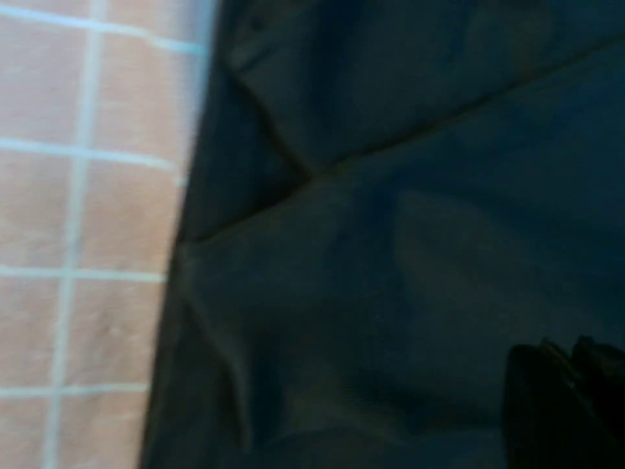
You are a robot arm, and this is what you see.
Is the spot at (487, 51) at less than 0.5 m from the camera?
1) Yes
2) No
1
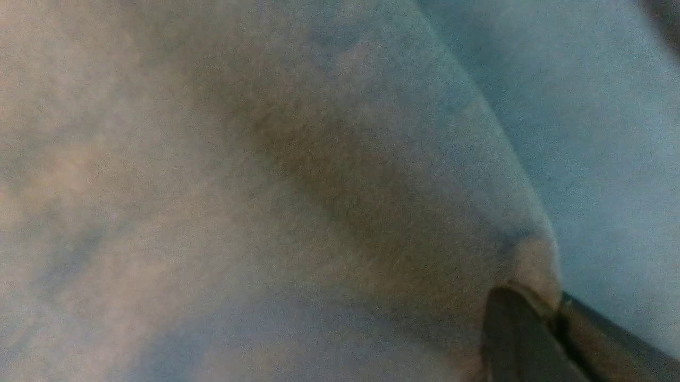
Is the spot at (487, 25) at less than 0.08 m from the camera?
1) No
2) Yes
1
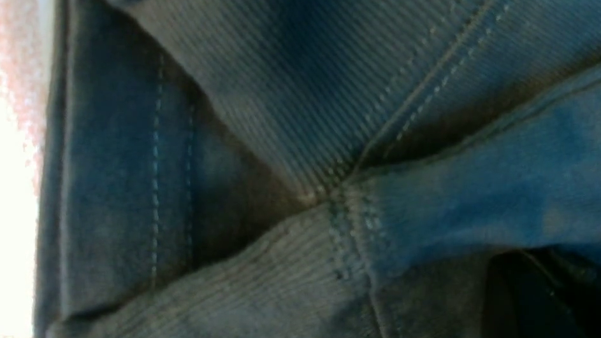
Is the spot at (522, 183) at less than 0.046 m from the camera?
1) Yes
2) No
2
